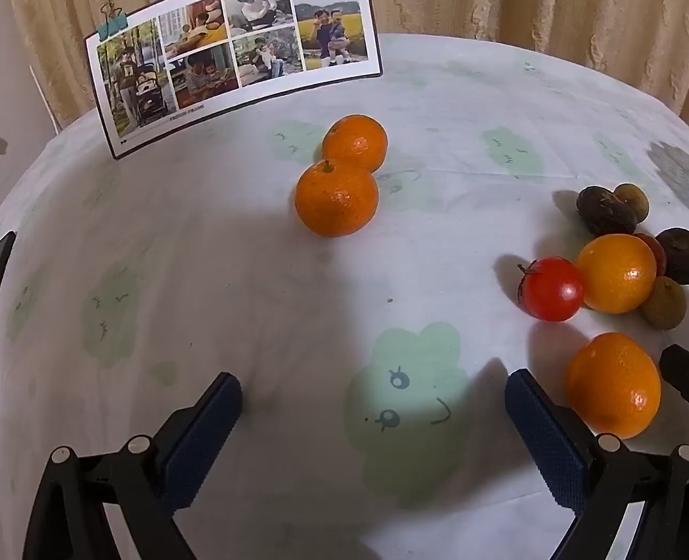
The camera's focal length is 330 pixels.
What's the distance between point <607, 294> and point <588, 352>, in cm? Round it. Answer: 3 cm
Depth-wise, which is further back, point <492, 429> or point <482, 253>? Answer: Point <482, 253>
What is the Euclidean distance between point <134, 116> and point <614, 149>, in cm? Round it. Answer: 46 cm
Point <391, 324> is how far from the camera, in cm? Round it. Answer: 13 cm
What's the camera's distance to point <607, 294>, in cm? Round it. Answer: 10 cm
Please tell me the depth of point <588, 352> as seen from the camera. Answer in cm. Round it. Answer: 9 cm
